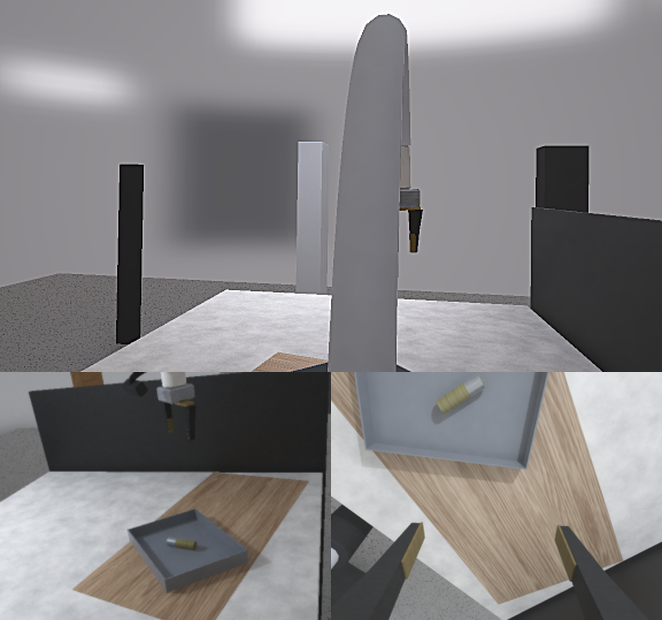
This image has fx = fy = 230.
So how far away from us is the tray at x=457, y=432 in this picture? 35.6 cm.
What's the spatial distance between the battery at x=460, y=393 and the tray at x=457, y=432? 6.2 cm.
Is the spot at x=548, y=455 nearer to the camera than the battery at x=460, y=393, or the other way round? The battery at x=460, y=393.
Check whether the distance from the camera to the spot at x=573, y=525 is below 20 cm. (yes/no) No.
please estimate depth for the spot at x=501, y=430 35.7 cm.
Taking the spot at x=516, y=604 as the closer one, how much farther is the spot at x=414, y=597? 119.9 cm.
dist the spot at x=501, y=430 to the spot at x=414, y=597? 180.8 cm.
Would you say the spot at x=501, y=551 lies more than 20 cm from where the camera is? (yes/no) Yes.
